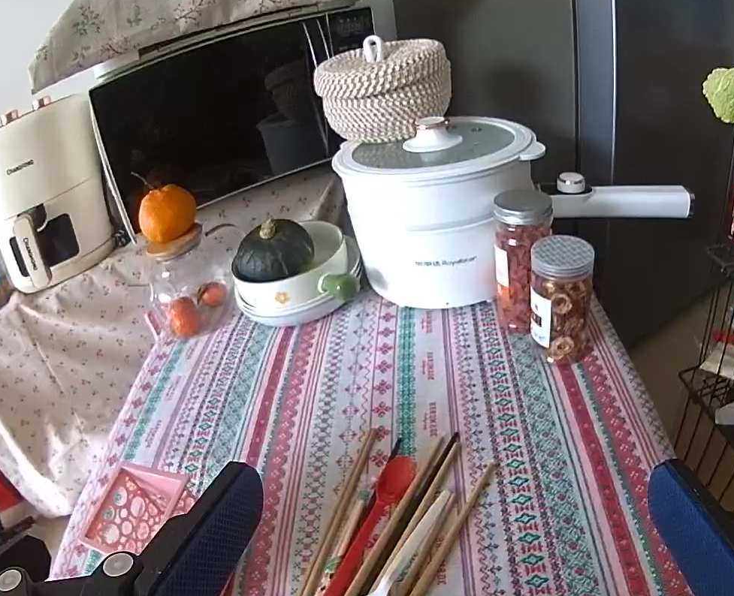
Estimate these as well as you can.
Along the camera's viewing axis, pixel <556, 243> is 402 millimetres out.
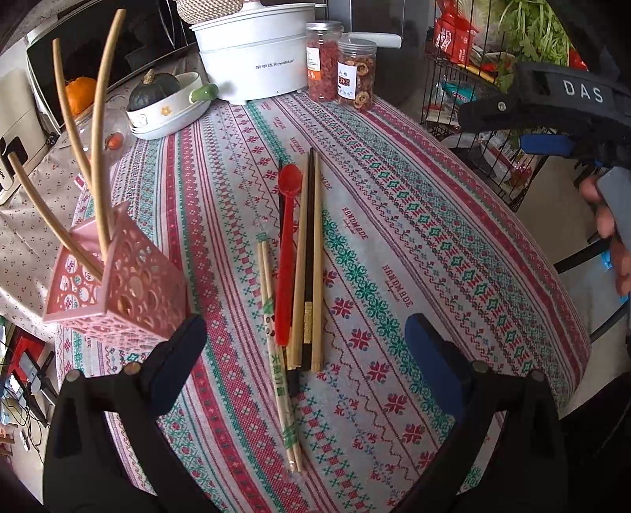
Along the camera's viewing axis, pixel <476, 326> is 156 millimetres out.
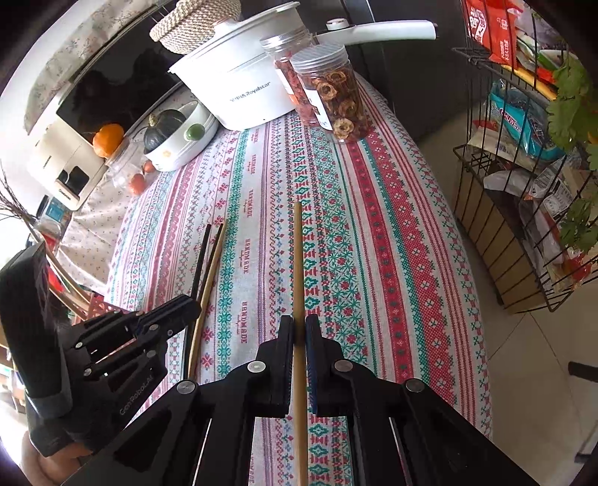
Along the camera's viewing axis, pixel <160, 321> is 146 millimetres out.
